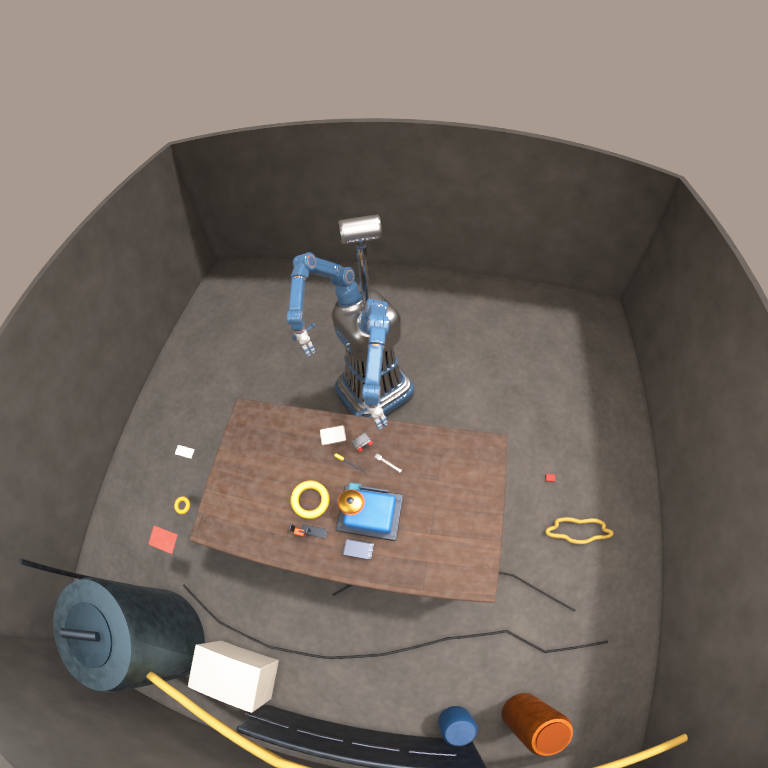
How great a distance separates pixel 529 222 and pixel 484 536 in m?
2.803

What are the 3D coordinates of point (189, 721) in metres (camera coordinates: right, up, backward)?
(-1.376, -2.388, -1.636)

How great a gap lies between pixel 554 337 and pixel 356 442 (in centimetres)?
233.6

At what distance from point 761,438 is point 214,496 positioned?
3.192m

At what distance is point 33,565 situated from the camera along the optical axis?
1319mm

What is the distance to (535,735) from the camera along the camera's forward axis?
124.0 centimetres

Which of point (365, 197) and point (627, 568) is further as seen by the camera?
point (365, 197)

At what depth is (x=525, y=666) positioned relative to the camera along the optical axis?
6.247ft

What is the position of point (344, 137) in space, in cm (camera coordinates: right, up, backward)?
(-33.5, 209.1, -271.0)

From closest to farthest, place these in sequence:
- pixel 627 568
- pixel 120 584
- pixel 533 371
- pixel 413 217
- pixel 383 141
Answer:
1. pixel 120 584
2. pixel 627 568
3. pixel 383 141
4. pixel 533 371
5. pixel 413 217

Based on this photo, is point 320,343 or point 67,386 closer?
point 67,386

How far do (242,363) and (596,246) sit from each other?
11.783 feet

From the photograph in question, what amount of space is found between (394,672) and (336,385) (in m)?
2.173

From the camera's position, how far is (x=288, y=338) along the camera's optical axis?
3417mm

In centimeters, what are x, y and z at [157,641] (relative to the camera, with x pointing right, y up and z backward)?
(-131.2, -149.2, -154.0)

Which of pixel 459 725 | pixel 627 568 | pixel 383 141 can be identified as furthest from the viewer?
pixel 383 141

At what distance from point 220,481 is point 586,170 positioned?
3.562 metres

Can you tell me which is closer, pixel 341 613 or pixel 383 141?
pixel 341 613

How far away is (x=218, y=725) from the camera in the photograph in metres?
1.242

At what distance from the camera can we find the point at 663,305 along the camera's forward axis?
8.806 feet

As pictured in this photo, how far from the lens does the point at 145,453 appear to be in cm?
283.4

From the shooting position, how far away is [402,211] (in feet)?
10.833

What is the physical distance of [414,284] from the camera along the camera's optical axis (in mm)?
3722
